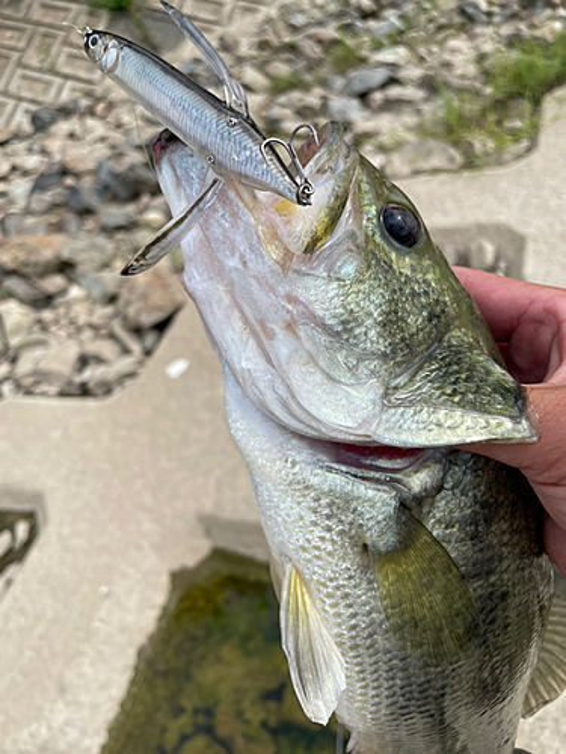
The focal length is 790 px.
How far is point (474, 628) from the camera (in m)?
0.309
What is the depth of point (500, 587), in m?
0.315
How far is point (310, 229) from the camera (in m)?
0.260
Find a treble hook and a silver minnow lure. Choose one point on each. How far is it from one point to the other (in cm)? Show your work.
Treble hook: at (296, 165), depth ≈ 24.5 cm
Silver minnow lure: at (196, 115), depth ≈ 23.6 cm
Difference across the image ≈ 3.3 cm
Depth difference = 24.5 − 23.6 = 0.9 cm
Straight-line distance = √(difference across the image² + depth difference²) = √(3.3² + 0.9²) = 3.4 cm
